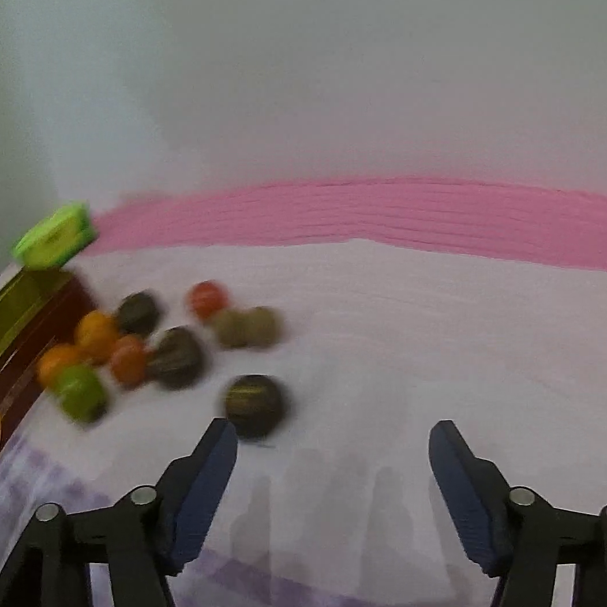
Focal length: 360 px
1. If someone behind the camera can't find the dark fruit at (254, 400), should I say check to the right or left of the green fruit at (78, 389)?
right
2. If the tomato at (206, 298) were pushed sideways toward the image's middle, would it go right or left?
right
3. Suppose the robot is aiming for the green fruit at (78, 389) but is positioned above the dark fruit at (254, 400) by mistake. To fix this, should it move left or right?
left
